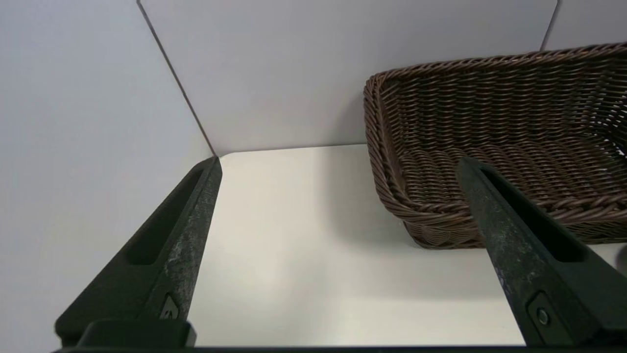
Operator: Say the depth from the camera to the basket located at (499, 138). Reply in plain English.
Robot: About 36.4cm from the camera.
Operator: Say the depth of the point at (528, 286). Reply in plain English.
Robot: About 7.8cm from the camera.
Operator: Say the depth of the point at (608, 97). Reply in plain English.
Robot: About 32.8cm from the camera.
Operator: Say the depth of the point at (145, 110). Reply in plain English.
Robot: About 32.5cm from the camera.
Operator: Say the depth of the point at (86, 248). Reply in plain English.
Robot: About 24.9cm from the camera.
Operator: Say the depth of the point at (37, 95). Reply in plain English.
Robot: About 21.7cm from the camera.
